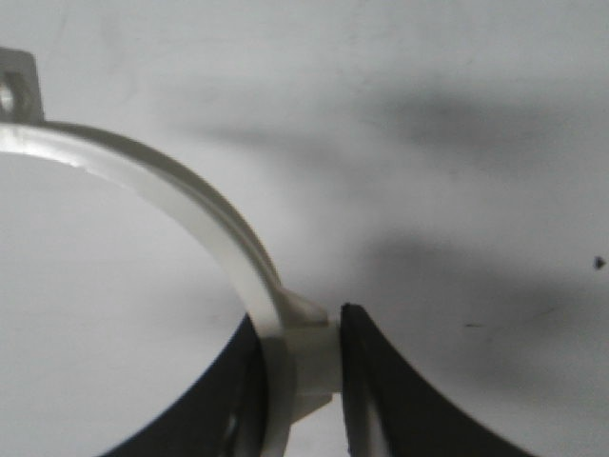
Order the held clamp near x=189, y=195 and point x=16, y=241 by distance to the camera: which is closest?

held clamp near x=189, y=195

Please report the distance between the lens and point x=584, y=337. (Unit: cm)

20.0

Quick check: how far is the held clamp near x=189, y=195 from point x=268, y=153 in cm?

9.8

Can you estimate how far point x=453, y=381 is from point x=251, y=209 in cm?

11.3

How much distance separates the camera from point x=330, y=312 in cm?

19.9

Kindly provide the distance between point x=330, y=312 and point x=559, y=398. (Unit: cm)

10.6

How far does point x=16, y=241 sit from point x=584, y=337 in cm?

24.1

